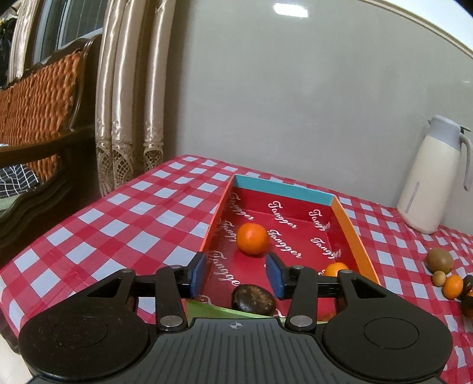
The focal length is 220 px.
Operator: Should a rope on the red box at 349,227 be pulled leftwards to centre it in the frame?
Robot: yes
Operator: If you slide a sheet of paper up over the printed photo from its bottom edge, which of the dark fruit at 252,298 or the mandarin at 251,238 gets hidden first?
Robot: the dark fruit
